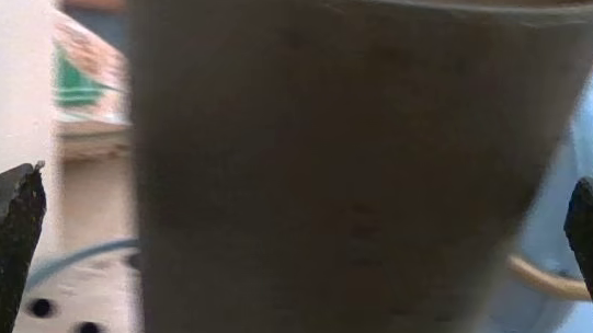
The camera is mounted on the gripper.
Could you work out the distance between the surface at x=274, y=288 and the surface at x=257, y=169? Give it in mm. ~22 millimetres
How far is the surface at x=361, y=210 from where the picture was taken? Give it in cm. ~10.7 centimetres
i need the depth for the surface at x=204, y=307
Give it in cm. ~12.5 centimetres
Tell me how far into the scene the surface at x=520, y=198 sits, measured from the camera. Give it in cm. ~11.8 centimetres
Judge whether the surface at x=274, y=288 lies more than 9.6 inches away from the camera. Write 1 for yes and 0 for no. 0
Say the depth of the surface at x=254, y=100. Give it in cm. ~10.1 centimetres
